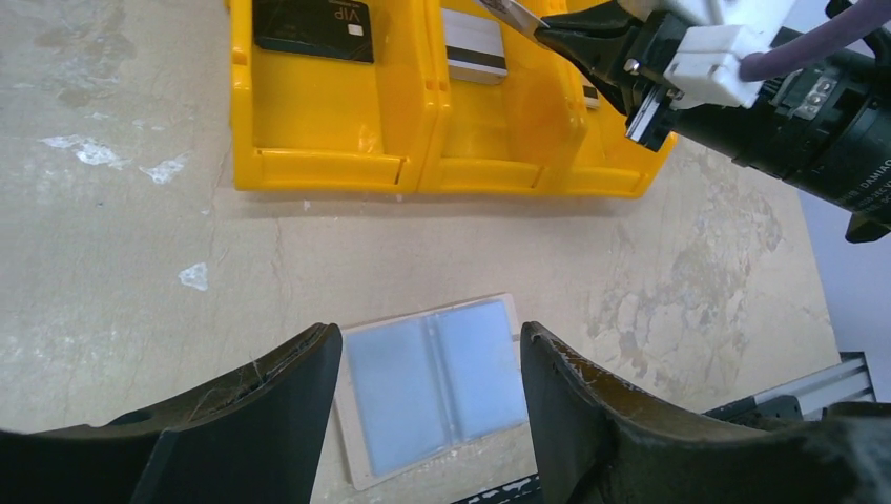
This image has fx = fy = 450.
**Question:** tool tip to the black card located at 305,26, distance please
Use m.
**Answer:** 0.291 m

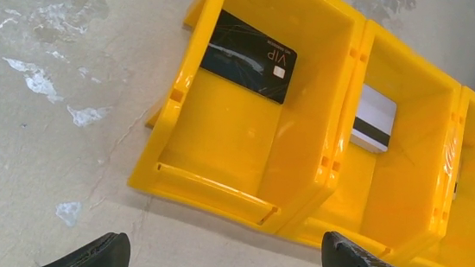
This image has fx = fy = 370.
**Question:** tool tip to the black card located at 251,60, distance please
Use m.
**Answer:** 0.215 m

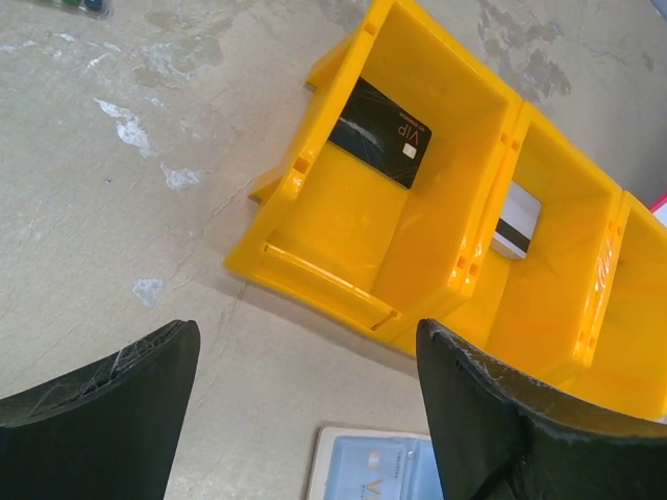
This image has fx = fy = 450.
**Question:** tool tip to the pale blue VIP credit card located at 381,469, distance please
Use m.
**Answer:** 0.213 m

